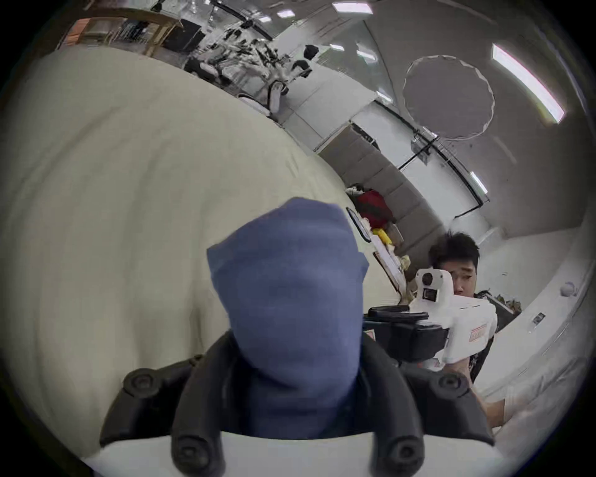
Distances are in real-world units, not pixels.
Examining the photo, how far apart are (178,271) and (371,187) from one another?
43.45 inches

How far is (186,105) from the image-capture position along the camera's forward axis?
257 millimetres

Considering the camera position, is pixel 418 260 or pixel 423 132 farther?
pixel 423 132

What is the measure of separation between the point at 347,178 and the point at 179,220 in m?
1.143

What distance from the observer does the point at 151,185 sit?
12.0cm

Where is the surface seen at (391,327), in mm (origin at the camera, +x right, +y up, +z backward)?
(90, -85, -140)

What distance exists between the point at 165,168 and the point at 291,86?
410.8cm

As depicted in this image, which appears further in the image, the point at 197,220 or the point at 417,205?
the point at 417,205

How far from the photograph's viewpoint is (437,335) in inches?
4.44

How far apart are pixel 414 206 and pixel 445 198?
19.175 feet

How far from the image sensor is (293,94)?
9.070ft

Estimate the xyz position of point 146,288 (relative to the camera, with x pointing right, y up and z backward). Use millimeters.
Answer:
(-93, -30, -79)

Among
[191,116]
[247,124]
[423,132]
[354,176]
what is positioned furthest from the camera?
[423,132]

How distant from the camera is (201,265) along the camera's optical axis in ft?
0.398

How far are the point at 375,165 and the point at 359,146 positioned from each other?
203 mm

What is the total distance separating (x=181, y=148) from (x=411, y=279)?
1.070 metres

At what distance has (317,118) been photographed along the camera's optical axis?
2581 millimetres

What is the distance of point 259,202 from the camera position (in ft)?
0.797

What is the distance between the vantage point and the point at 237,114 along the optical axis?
474 mm

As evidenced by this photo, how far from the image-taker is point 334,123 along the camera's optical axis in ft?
8.009

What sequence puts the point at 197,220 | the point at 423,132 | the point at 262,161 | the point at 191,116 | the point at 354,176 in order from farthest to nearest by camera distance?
the point at 423,132
the point at 354,176
the point at 262,161
the point at 191,116
the point at 197,220

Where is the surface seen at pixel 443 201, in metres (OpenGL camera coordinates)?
(4.927, 1.285, -4.604)

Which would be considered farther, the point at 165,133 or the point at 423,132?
the point at 423,132
